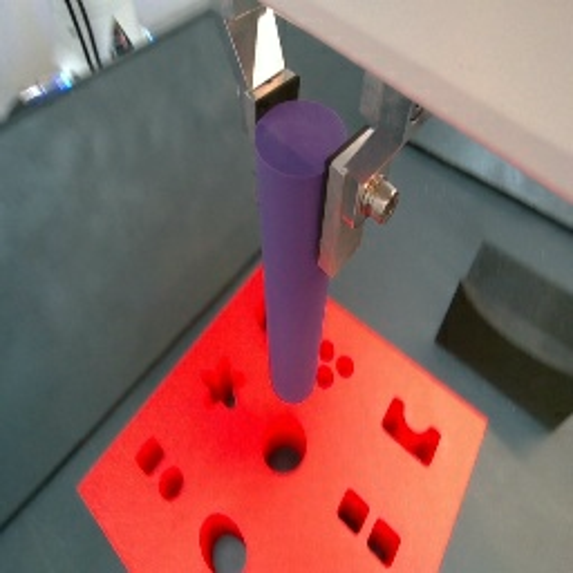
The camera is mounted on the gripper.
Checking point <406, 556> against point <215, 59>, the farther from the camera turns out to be point <215, 59>.
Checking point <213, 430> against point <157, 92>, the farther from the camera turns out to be point <157, 92>.
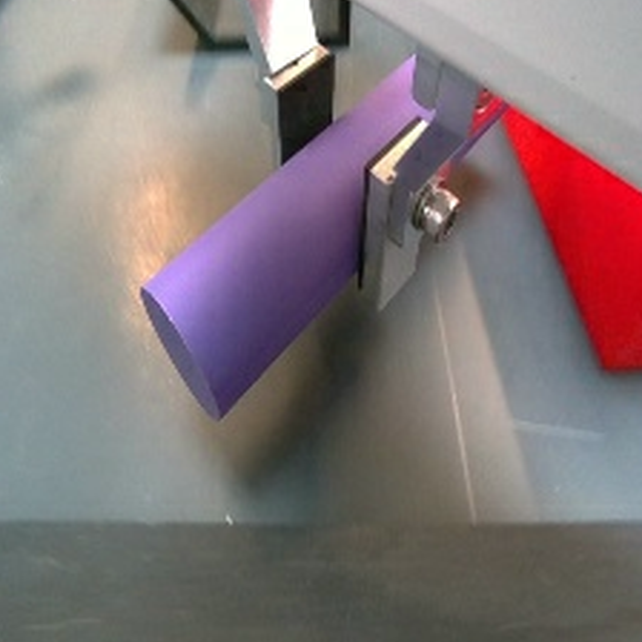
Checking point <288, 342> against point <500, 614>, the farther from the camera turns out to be point <288, 342>.
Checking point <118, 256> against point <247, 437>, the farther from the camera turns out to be point <118, 256>.
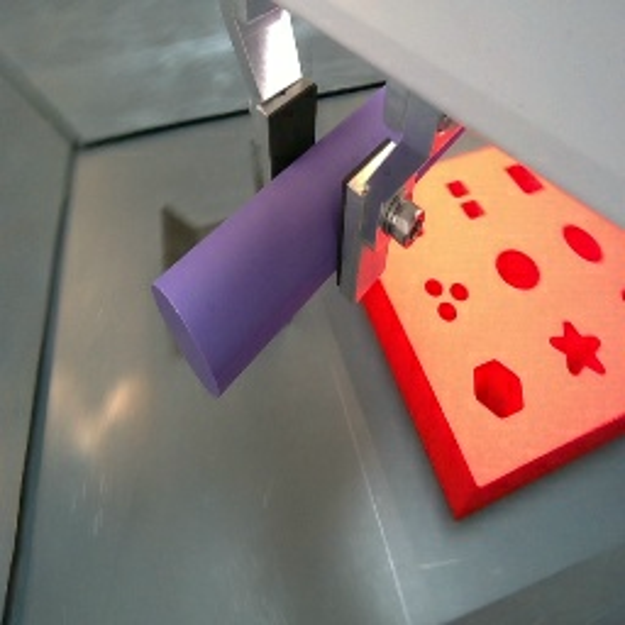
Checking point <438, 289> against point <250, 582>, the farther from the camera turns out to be point <438, 289>.
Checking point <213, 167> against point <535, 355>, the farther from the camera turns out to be point <213, 167>.
